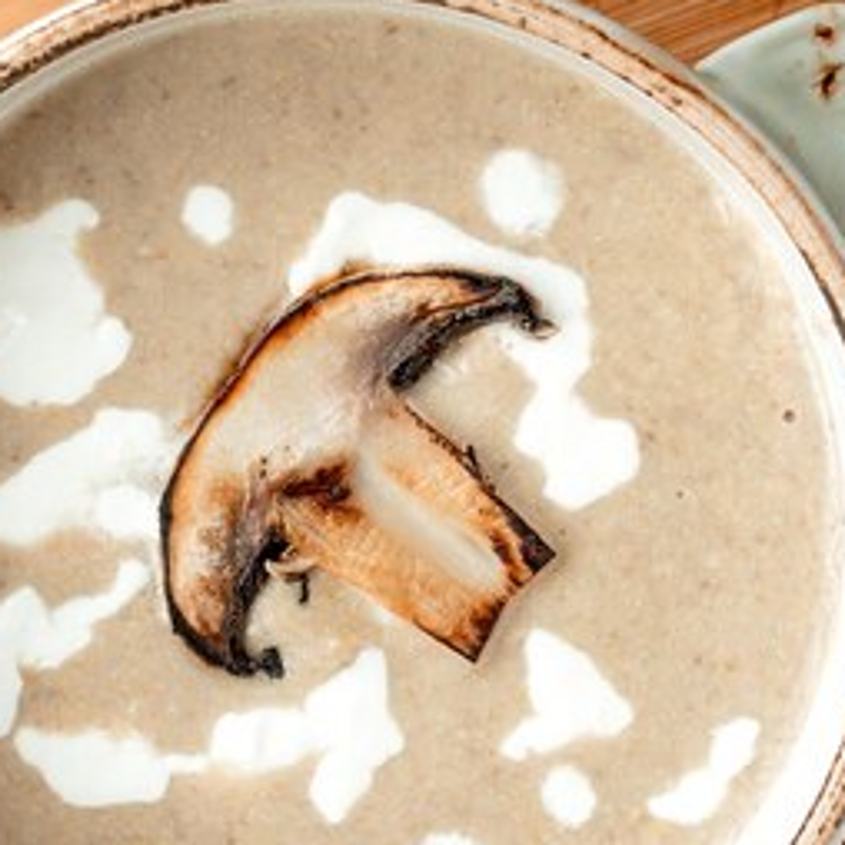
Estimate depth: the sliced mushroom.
0.405 m
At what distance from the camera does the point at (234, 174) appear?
0.406 m
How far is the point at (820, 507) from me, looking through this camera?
0.415 m
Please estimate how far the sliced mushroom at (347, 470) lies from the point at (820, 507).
0.054 m
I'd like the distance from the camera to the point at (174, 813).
0.414 m
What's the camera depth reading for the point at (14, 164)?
0.409 m
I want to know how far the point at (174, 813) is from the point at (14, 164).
0.074 m
